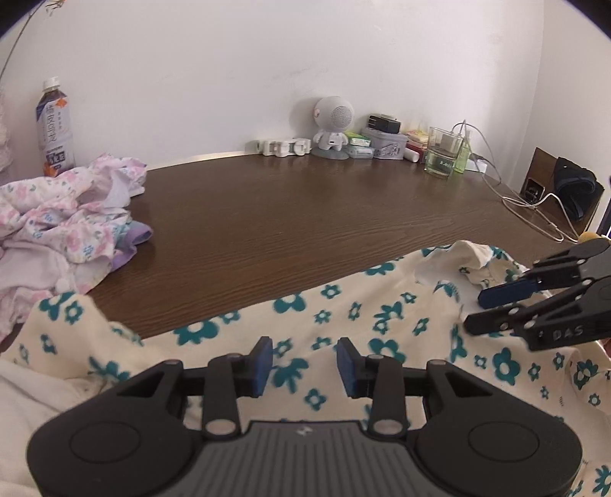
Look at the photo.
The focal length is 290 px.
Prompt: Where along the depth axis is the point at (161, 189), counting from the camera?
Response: 366 mm.

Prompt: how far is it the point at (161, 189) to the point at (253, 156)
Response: 215 mm.

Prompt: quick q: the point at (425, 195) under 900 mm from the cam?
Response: Yes.

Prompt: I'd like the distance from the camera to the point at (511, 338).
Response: 186 mm.

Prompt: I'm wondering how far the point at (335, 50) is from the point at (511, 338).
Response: 614 mm.

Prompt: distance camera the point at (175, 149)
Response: 451 mm.

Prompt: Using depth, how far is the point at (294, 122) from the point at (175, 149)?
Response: 254 mm.

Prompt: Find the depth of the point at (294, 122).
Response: 540 mm.

